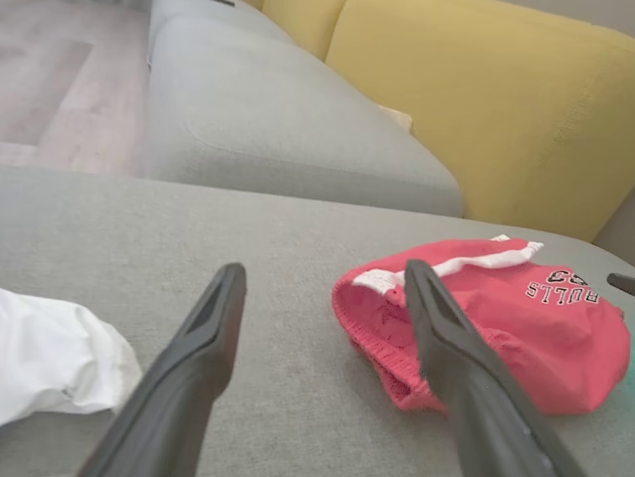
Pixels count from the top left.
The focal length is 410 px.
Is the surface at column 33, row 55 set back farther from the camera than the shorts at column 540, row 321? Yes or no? yes
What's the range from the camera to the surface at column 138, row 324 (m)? 0.228 meters
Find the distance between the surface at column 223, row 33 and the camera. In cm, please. 117.7 centimeters
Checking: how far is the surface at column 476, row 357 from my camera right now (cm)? 7.3 centimeters
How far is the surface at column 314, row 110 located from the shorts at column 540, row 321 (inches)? 24.6 inches
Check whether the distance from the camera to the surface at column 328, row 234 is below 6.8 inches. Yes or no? no
